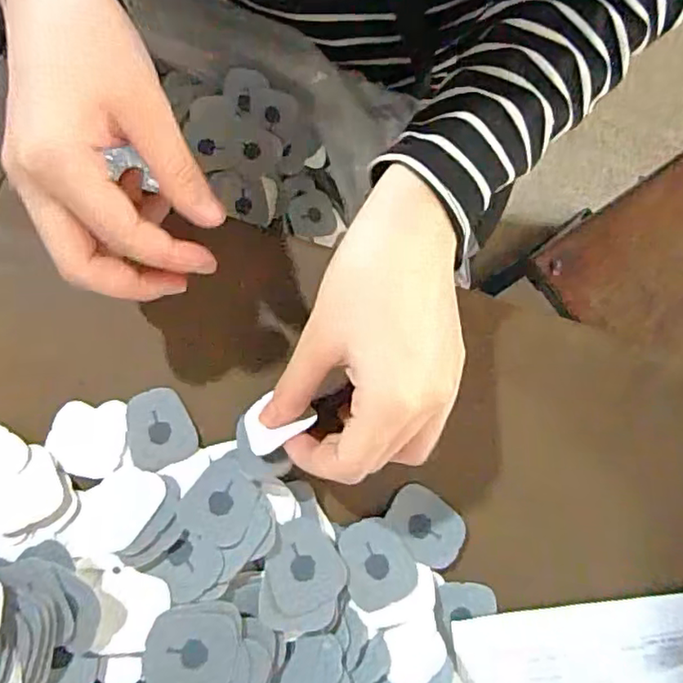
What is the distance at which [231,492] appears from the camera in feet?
0.990

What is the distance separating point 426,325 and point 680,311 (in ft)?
1.258

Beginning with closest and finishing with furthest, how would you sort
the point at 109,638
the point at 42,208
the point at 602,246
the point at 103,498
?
1. the point at 42,208
2. the point at 109,638
3. the point at 103,498
4. the point at 602,246

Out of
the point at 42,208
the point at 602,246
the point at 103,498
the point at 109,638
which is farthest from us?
the point at 602,246

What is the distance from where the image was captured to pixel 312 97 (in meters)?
0.359

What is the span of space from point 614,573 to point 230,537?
0.191 meters

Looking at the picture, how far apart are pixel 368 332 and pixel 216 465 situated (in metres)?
0.108

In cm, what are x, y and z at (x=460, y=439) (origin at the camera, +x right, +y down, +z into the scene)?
(6.1, 4.9, 31.9)

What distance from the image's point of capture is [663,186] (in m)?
0.560

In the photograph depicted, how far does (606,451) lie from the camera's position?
1.060 feet

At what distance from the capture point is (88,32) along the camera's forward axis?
24.0 centimetres

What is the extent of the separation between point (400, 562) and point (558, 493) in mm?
89

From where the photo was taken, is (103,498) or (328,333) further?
(103,498)

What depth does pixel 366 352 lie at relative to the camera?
0.852ft

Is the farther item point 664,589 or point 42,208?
point 664,589

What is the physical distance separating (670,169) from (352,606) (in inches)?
19.47

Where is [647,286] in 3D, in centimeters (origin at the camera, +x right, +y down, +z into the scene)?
(27.5, -5.2, 54.8)

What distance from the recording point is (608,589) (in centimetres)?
31.5

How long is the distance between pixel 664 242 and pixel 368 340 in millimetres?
418

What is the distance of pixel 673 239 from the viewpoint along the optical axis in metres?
0.554

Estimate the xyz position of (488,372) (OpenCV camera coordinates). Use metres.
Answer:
(0.076, 0.015, 0.318)

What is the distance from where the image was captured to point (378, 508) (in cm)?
31.4

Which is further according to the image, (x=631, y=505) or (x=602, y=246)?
(x=602, y=246)
